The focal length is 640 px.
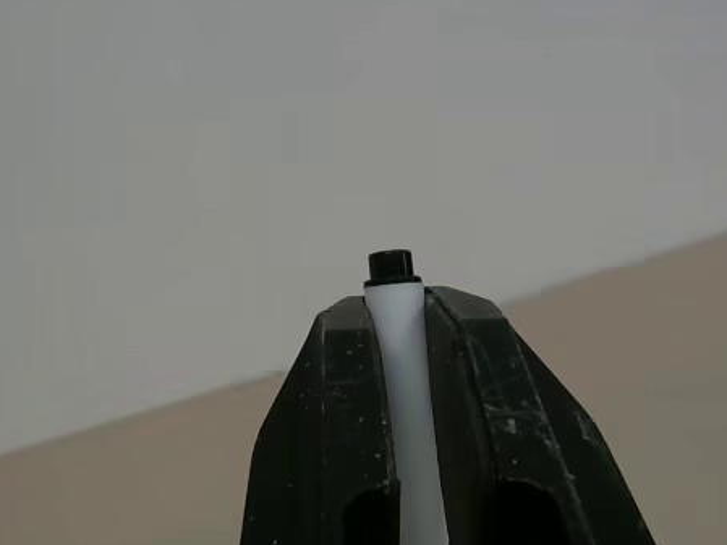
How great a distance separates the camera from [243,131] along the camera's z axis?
0.56m

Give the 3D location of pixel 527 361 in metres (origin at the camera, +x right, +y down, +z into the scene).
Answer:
(0.018, 0.010, 0.073)

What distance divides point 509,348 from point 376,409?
1.8cm

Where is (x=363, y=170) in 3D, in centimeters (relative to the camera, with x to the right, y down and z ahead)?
(0.0, -9.5, 59.4)

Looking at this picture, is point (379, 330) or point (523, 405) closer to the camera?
point (523, 405)

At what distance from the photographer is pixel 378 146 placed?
1.939 ft

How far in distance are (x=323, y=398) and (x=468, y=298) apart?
0.03 meters

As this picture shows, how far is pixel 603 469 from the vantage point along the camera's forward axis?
6.3 cm

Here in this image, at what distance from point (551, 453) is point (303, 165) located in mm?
534

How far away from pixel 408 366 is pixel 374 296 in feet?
0.04

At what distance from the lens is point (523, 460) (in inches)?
2.48

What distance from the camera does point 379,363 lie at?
0.07 metres

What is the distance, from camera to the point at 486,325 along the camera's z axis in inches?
3.12

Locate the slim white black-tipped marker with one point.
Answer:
(400, 403)

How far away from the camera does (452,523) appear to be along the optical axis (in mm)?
79

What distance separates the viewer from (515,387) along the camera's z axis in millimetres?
70
